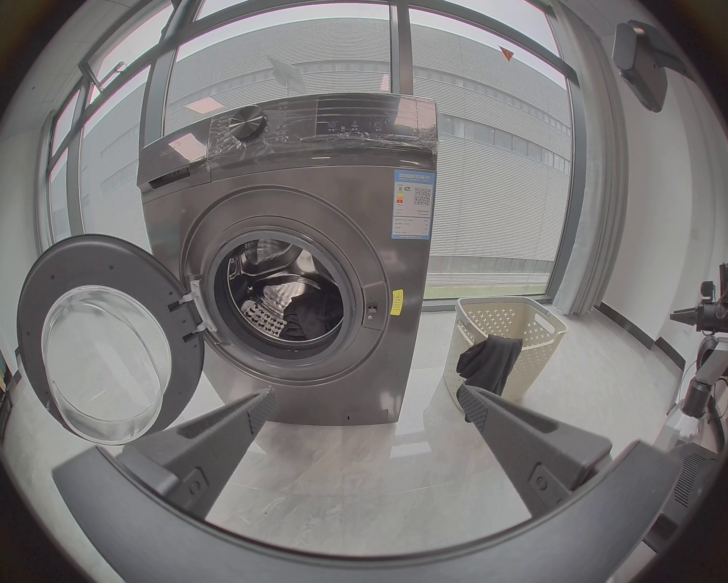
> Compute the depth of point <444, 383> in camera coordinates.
0.73 meters.
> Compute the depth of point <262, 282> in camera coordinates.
0.66 meters.
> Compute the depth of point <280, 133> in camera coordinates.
0.23 meters.
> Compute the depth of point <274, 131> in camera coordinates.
0.23 meters.
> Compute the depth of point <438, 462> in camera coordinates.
0.45 meters.
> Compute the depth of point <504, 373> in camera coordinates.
0.44 meters.
